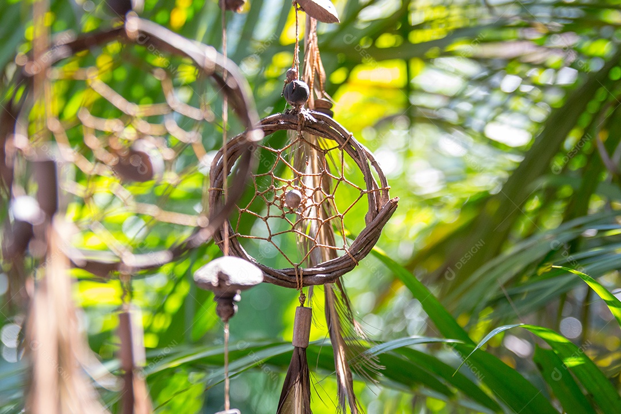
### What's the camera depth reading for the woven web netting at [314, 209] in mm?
438 millimeters

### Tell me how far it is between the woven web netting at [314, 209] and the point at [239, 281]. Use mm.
151 millimeters

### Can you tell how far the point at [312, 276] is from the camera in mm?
369 millimeters

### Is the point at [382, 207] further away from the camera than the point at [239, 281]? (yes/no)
yes

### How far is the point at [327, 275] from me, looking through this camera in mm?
369 millimeters

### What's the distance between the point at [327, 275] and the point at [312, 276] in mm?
8 millimeters

